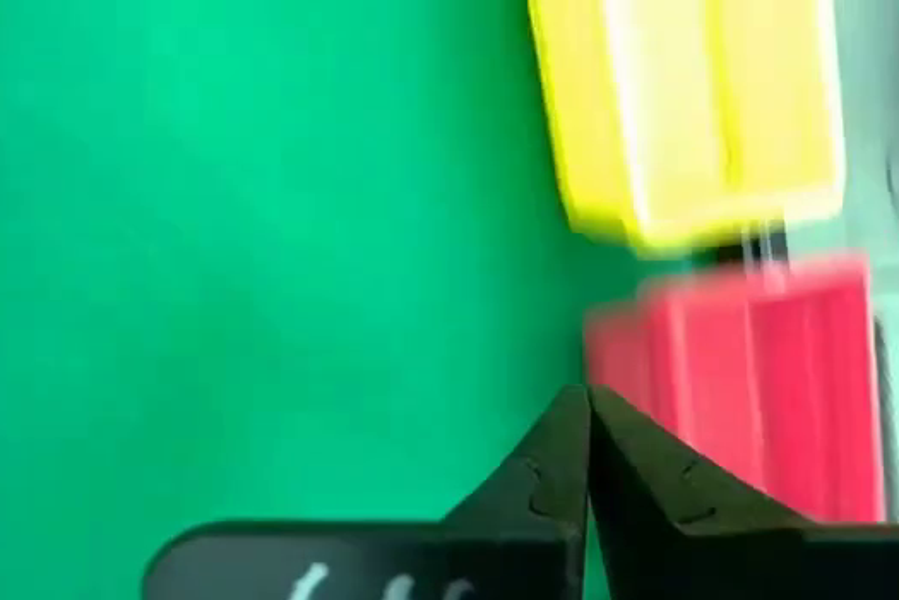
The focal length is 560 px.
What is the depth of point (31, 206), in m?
0.156
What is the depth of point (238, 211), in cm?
18.1
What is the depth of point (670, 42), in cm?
25.7
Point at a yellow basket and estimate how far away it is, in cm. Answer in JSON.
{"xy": [692, 83], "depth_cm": 26.3}
